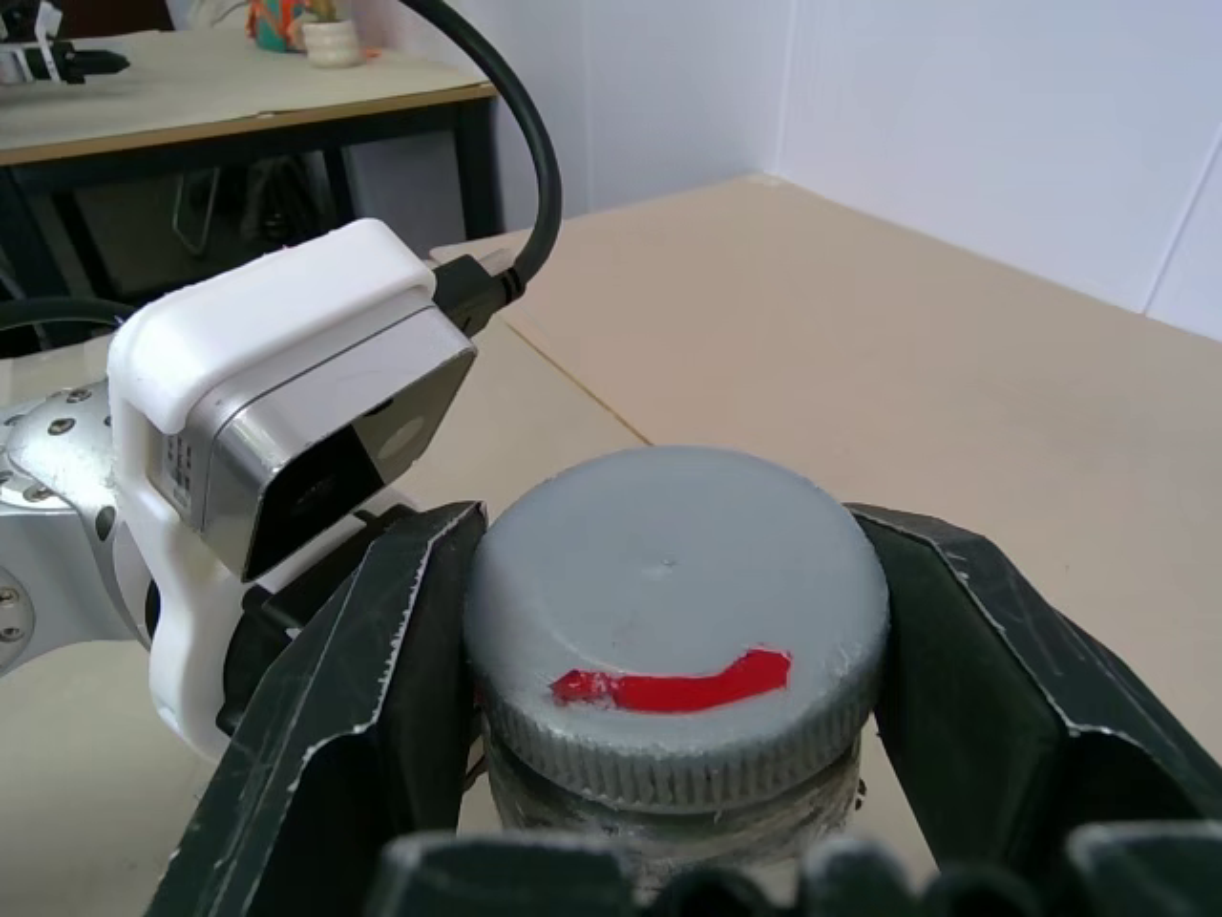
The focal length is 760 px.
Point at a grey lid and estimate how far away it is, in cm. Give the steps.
Position in the image: (678, 593)
Edge pixels: (466, 629), (886, 629)
Apparent size = 886 - 466 = 420 px
Physical size ~ 4.4 cm
Distance from the camera = focal length * physical size / apparent size = 760 * 4.4 / 420 = 8.0 cm
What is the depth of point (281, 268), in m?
0.106
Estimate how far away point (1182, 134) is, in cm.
48.3
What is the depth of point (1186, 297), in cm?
51.3
